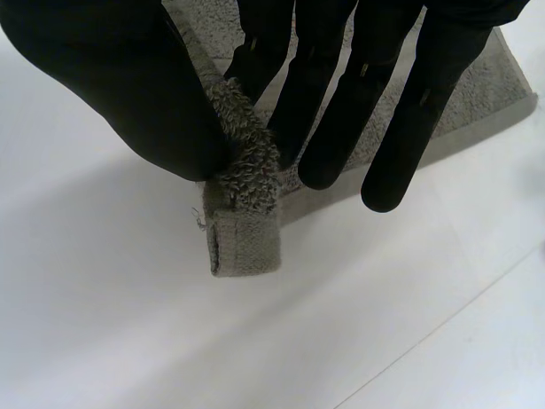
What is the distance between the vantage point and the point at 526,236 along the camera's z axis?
28.6 cm

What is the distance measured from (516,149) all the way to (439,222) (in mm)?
116

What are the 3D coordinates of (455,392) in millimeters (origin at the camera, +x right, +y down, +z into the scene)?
(133, 137, 253)

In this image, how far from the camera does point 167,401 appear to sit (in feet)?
0.625

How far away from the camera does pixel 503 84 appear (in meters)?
0.308

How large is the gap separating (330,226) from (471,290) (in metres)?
0.127

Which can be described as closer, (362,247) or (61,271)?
(61,271)

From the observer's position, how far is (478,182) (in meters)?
0.282

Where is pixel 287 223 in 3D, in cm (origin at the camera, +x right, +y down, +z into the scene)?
(0.9, 1.1, 21.7)

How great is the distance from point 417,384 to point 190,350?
16.1 cm

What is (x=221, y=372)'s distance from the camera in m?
0.201

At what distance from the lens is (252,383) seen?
206 mm

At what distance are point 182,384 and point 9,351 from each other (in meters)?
0.087

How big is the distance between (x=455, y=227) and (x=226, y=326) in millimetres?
186

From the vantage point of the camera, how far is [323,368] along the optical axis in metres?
0.221

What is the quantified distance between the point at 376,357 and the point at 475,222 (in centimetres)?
13.3

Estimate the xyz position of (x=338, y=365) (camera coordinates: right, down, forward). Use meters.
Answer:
(0.042, 0.103, 0.224)

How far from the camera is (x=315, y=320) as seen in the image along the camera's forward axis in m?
0.221

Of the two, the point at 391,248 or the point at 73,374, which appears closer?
the point at 73,374

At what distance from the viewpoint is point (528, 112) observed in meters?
0.316
